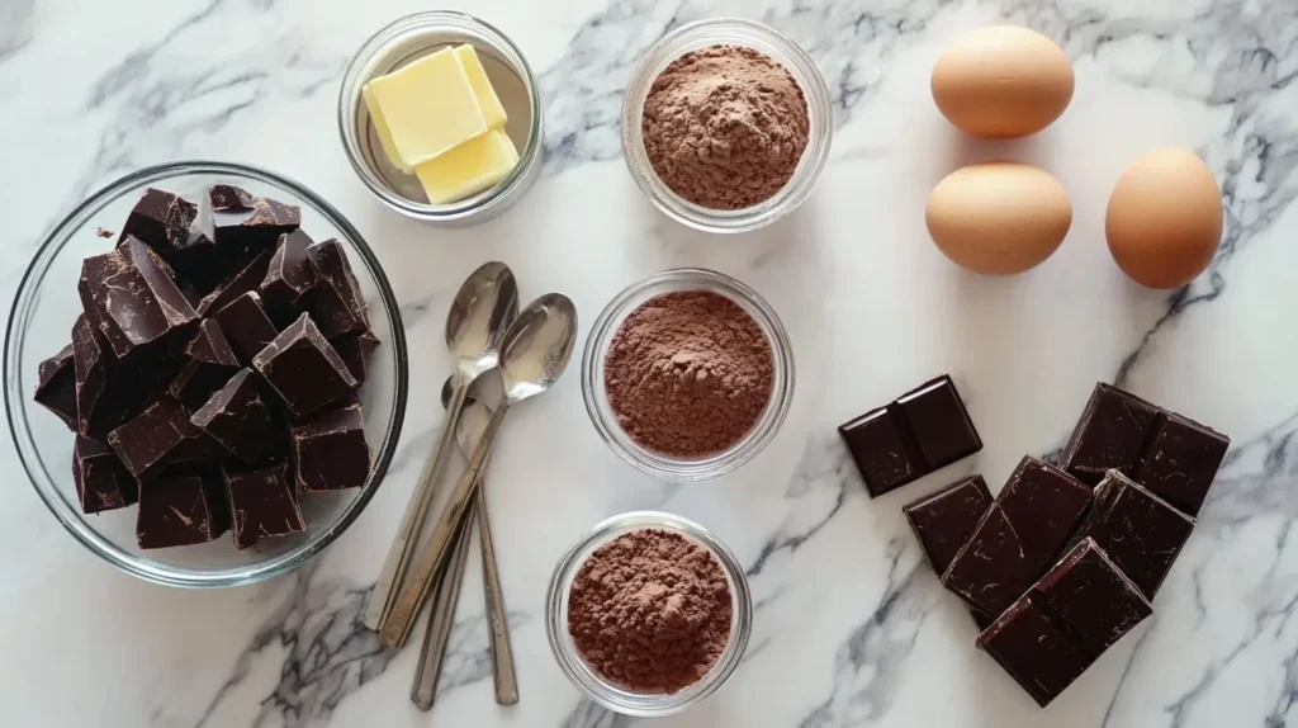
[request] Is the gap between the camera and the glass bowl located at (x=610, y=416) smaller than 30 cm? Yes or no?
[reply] No.
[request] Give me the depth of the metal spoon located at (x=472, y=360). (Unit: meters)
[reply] 0.577 m.
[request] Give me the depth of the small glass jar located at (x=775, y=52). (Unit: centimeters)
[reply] 57.0 cm.
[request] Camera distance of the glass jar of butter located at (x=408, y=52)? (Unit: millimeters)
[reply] 575 mm.
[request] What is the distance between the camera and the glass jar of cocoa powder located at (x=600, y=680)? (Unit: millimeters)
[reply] 552 mm.
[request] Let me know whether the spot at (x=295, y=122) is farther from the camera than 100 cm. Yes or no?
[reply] No.
